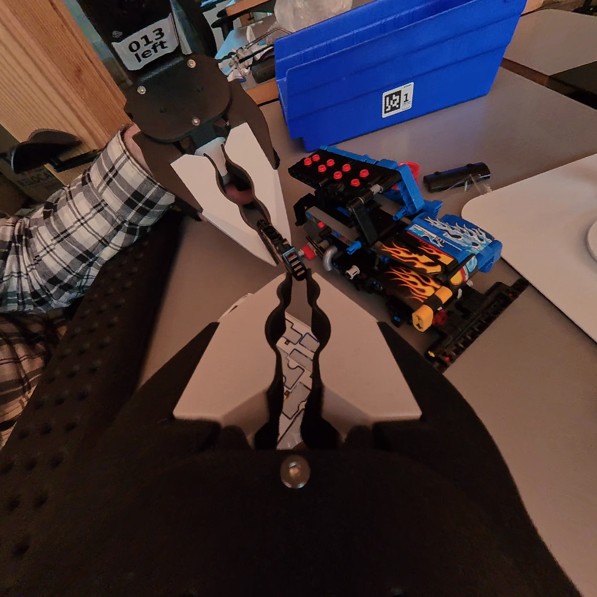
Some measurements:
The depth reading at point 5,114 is 0.470 metres.
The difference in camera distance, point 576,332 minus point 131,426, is 0.099 metres.
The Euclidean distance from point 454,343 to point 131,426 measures 0.169 metres.
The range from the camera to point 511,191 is 0.236 metres.
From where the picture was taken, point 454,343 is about 0.157 metres away.
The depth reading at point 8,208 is 2.129 metres.
